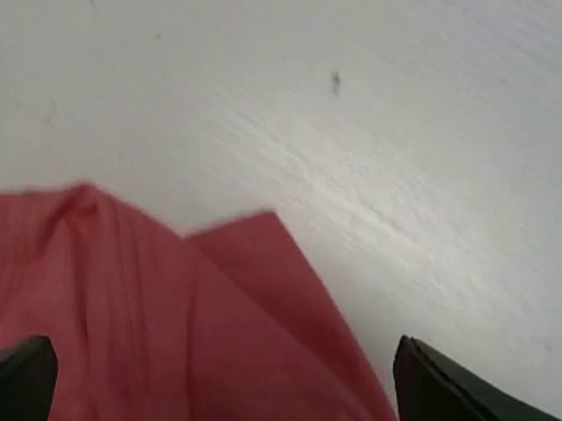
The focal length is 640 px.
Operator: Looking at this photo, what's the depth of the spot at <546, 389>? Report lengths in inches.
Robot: Roughly 11.0 in.
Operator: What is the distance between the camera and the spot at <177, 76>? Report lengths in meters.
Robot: Roughly 0.311 m.
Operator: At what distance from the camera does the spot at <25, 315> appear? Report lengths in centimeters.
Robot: Roughly 29.3 cm.
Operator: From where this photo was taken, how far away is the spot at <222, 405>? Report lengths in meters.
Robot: Roughly 0.274 m.
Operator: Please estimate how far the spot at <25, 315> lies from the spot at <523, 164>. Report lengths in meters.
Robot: Roughly 0.237 m.
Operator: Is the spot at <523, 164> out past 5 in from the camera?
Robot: Yes.
